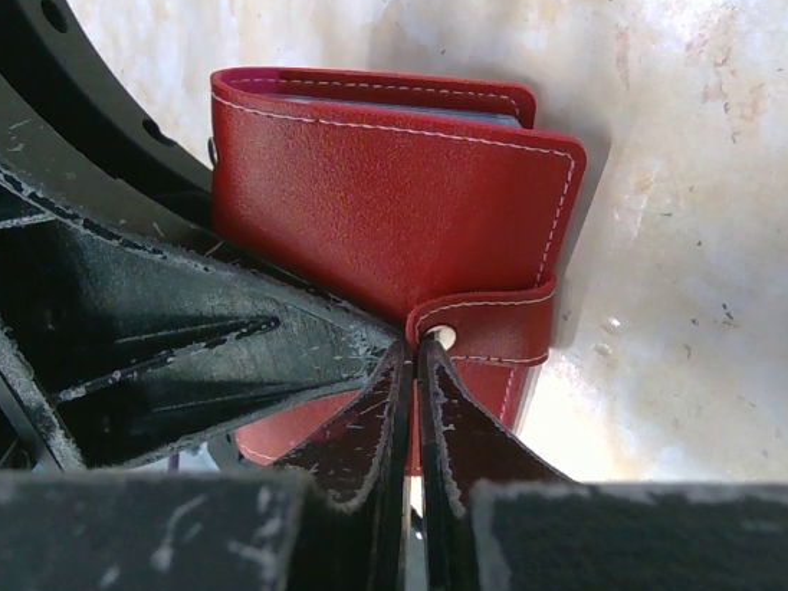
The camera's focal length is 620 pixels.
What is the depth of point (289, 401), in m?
0.149
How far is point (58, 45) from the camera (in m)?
0.139
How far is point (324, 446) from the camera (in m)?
0.084
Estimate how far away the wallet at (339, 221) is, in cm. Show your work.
True size: about 7.9 cm
Endpoints: (212, 196), (555, 264)
Apparent size = sqrt((555 - 212)^2 + (264 - 196)^2) = 350 px
Distance = focal length * true size / apparent size = 620 * 7.9 / 350 = 14.0 cm
